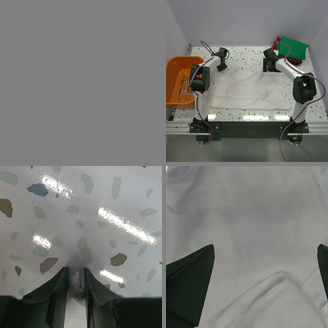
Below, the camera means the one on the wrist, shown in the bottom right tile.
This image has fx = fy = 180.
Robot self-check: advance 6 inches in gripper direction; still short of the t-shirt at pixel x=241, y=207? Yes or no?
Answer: No.
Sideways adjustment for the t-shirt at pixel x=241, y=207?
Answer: Left 0.031 metres.
